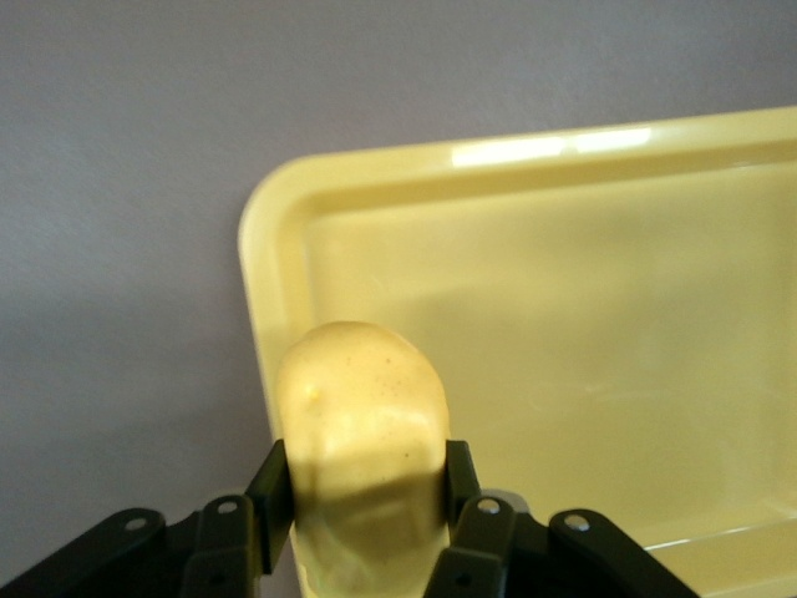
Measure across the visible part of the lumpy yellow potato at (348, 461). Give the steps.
Physical span ≈ 4.5 cm
Edge pixels: (289, 466), (443, 454)
Apparent span = √((443 − 289)² + (466 − 454)²) = 154 px
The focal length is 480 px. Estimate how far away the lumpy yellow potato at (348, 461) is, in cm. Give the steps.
Depth = focal length × physical span ÷ apparent span = 480 × 4.5 ÷ 154 = 14.0 cm
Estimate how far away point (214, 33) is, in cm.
21.4
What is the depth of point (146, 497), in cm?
24.5
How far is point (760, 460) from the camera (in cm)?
28.0
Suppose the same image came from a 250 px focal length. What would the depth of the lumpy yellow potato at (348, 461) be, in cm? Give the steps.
Depth = focal length × physical span ÷ apparent span = 250 × 4.5 ÷ 154 = 7.3 cm
